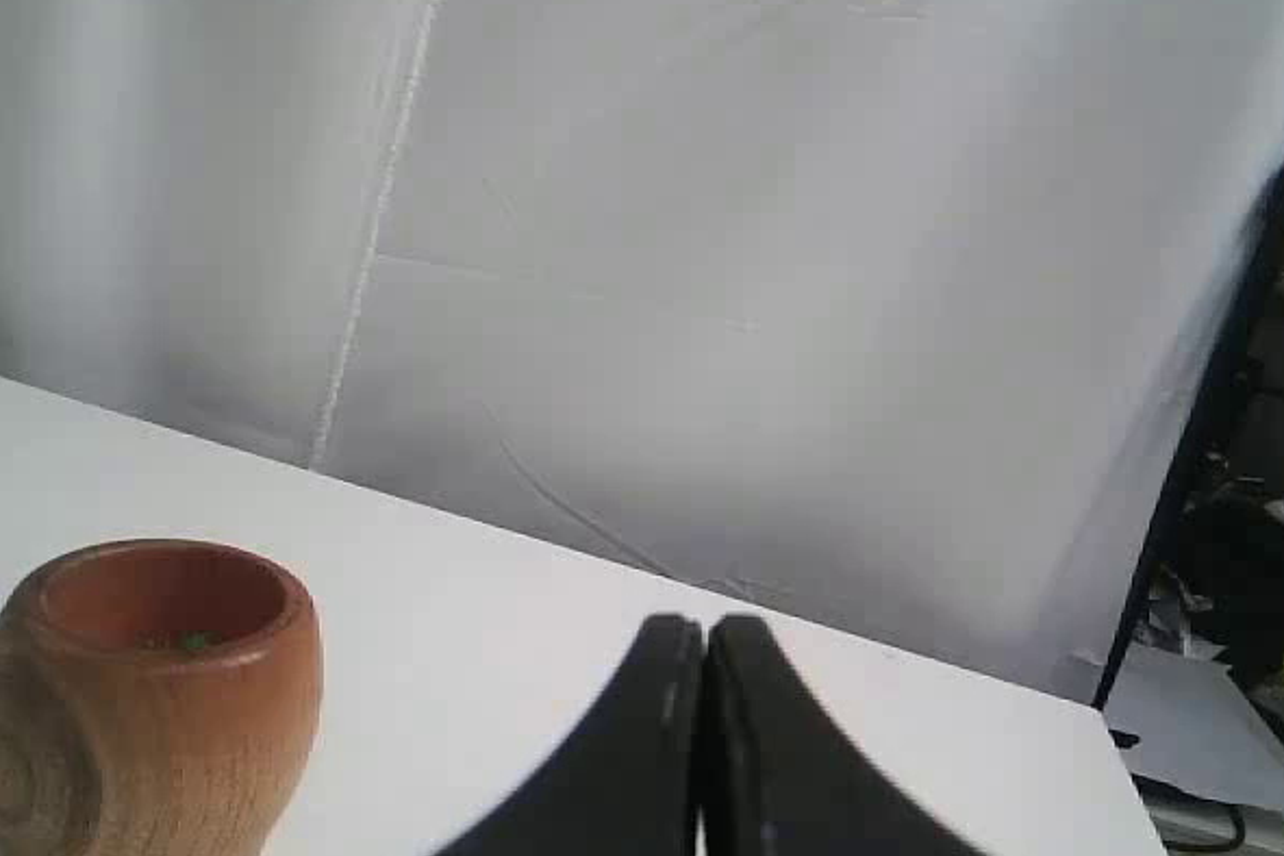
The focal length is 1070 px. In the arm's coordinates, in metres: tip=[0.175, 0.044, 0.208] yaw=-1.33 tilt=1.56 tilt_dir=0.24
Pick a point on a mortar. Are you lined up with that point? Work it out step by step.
Mortar: pixel (155, 731)
Where the gripper would land if it went straight down: below the picture
Offset right in the picture ≈ -0.117 m
Offset up in the picture ≈ 0.165 m
Picture right, in the arm's axes = (cos(yaw), sin(yaw)) = (cos(-1.33), sin(-1.33)) = (0.238, -0.971)
Picture up, in the arm's axes = (-sin(yaw), cos(yaw)) = (0.971, 0.238)
Move = offset right × picture right + offset up × picture up = -0.117 × (0.238, -0.971) + 0.165 × (0.971, 0.238) = (0.132, 0.153) m
New position = tip + move = (0.175, 0.044) + (0.132, 0.153) = (0.307, 0.197) m
Length of the move = √(0.132² + 0.153²) = 0.202 m
Lined up (within 0.02 m)? 0.202 ≥ 0.02, so no
